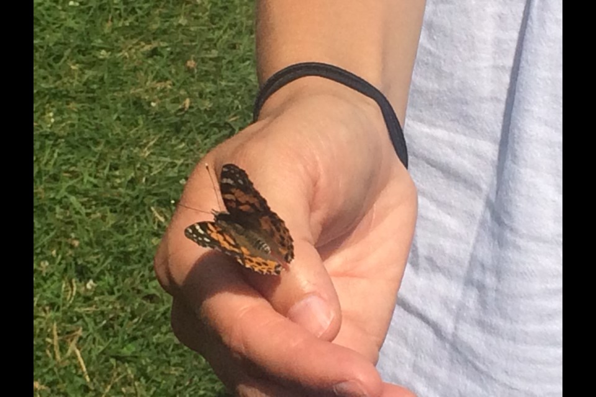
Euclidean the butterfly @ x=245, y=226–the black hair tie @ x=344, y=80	9.8 cm.
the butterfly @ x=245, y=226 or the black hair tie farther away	The black hair tie.
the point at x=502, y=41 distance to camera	43.4 cm.
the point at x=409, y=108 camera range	45.7 cm.
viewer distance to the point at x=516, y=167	42.0 cm.
